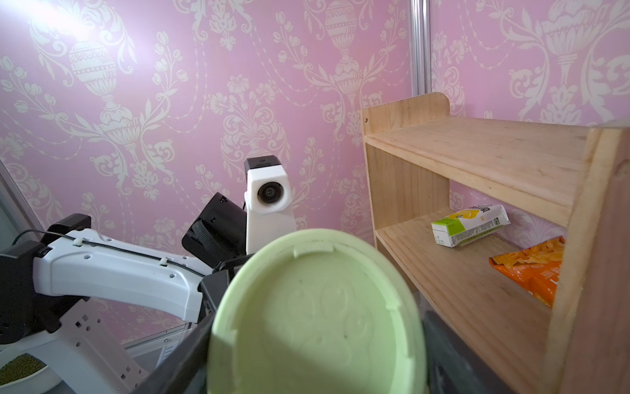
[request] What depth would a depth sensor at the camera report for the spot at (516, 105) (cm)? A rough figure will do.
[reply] 44 cm
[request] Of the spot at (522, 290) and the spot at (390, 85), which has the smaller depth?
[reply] the spot at (522, 290)
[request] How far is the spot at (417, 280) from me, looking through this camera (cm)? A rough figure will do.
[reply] 42 cm
